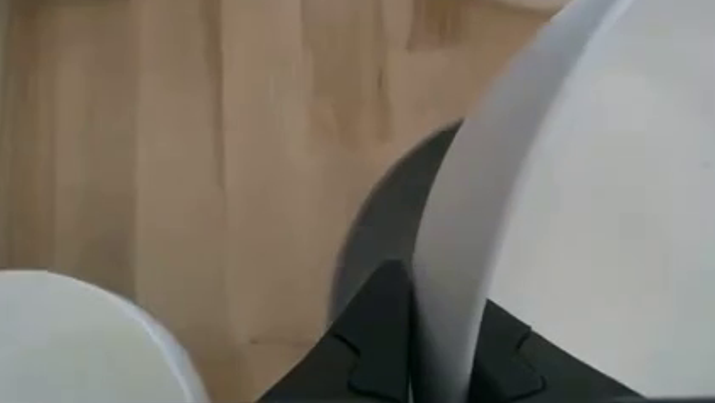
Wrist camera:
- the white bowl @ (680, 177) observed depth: 12.6 cm
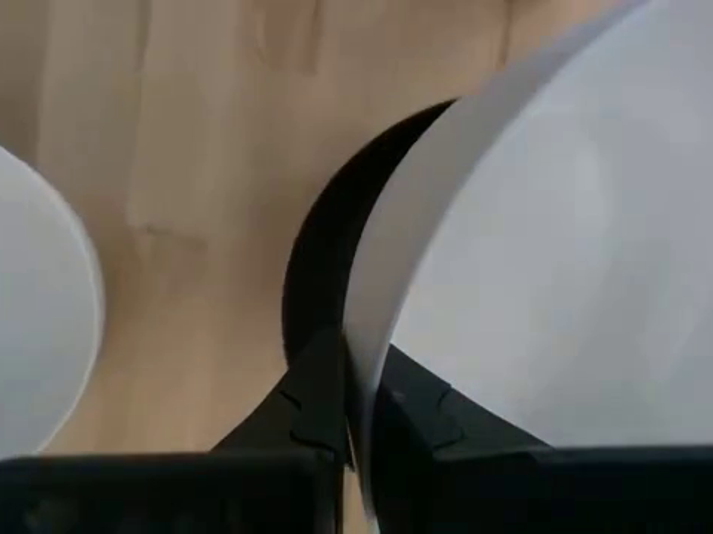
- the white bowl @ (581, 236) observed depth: 13.8 cm
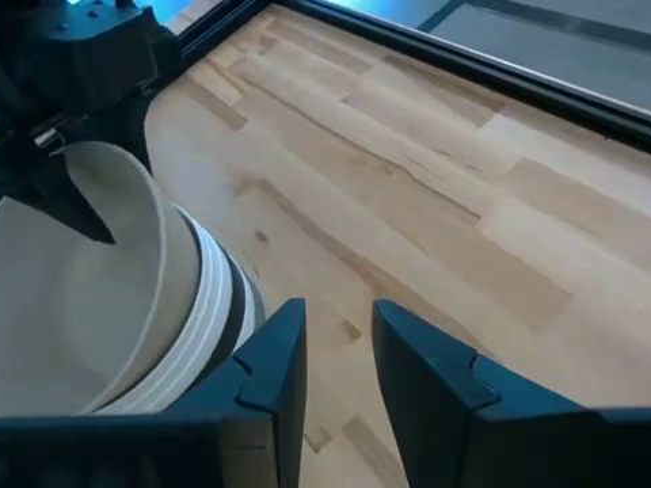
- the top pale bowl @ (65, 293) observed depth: 28.9 cm
